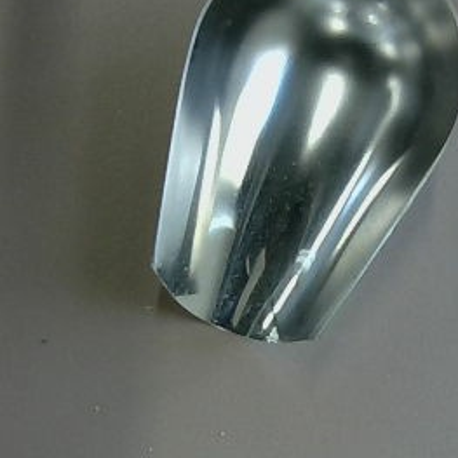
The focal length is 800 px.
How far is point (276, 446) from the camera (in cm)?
32.0
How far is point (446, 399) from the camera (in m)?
0.322
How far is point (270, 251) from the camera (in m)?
0.299
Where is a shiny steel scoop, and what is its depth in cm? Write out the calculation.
Position in the image: (323, 84)
Endpoints: (184, 84), (443, 145)
Size in pixels = sqrt((443 - 184)**2 + (145 - 84)**2) = 266 px
True size ~ 9.4 cm
Distance from the camera = focal length * true size / size in pixels = 800 * 9.4 / 266 = 28.3 cm
